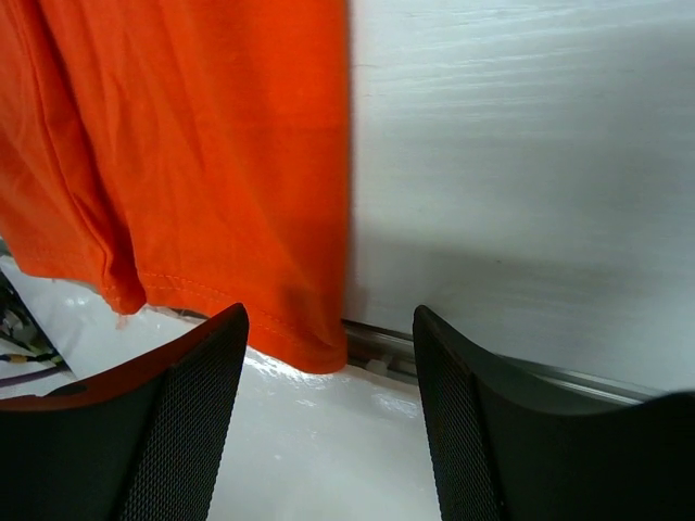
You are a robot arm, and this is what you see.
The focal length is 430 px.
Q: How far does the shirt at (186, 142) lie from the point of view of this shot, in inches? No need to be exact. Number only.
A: 6
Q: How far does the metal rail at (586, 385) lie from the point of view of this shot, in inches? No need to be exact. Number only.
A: 5
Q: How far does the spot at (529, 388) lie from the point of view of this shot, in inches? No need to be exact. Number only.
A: 3
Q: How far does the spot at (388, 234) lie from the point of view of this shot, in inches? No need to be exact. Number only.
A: 5
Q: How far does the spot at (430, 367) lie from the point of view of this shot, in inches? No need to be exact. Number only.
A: 5
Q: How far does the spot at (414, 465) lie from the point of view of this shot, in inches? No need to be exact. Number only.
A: 8
